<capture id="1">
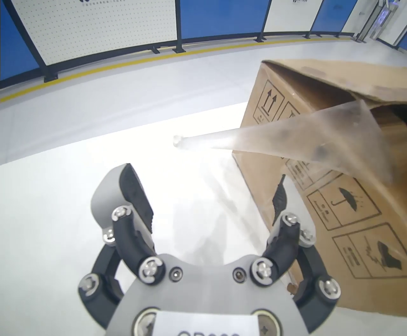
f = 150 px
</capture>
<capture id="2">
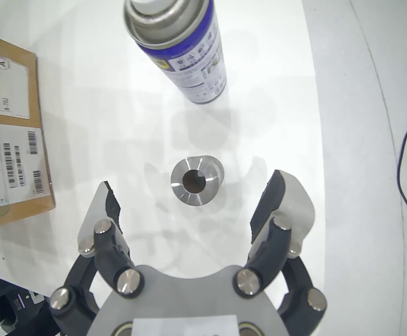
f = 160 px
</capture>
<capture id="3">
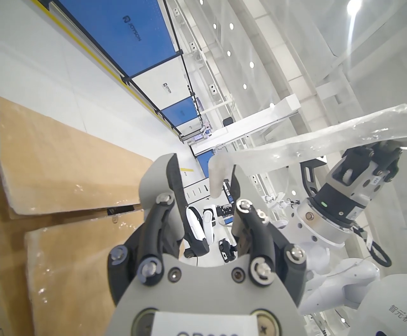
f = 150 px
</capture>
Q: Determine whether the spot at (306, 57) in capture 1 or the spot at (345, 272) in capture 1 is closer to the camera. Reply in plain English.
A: The spot at (345, 272) in capture 1, I think.
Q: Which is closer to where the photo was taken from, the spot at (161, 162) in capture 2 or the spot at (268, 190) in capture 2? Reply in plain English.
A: Closer: the spot at (268, 190) in capture 2
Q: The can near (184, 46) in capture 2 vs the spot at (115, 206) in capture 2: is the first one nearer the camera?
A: Yep
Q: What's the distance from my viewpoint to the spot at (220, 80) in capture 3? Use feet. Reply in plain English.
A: Its depth is about 24.0 feet.
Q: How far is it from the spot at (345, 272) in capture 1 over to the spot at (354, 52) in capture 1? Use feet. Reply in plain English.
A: Roughly 15.4 feet in a straight line.
